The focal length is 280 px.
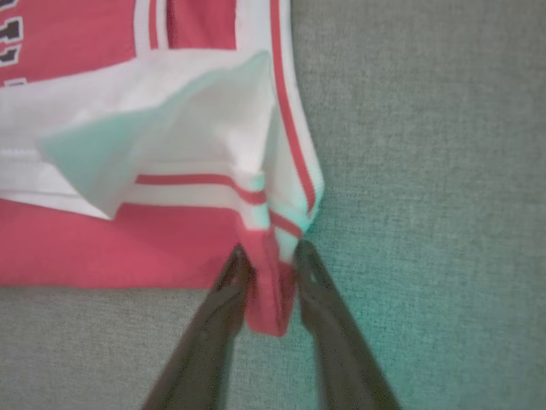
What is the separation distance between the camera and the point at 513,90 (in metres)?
0.11

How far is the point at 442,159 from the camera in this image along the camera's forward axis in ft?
0.35

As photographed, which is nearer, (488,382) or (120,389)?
(488,382)

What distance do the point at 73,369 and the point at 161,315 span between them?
5.9 centimetres

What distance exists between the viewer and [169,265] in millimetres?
111

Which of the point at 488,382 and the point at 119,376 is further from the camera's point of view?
the point at 119,376

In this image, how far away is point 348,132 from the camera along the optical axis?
0.367 ft

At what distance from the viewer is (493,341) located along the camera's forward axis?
0.10m

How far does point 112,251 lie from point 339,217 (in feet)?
0.30

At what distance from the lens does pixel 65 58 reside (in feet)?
0.40

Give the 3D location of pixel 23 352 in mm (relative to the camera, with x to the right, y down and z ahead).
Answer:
(-130, 76, 133)

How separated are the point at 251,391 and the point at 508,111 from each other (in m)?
0.15

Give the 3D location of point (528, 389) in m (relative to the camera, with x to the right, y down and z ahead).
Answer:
(0.097, 0.070, 0.098)

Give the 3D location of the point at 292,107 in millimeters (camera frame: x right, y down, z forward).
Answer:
(7, -36, 108)

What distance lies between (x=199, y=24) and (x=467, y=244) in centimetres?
13.4

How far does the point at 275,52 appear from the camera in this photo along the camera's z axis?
4.35 inches

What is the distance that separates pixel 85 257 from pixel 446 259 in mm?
143

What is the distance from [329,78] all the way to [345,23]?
0.075 feet

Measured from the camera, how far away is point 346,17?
4.55 inches

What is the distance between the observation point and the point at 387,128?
4.33 inches
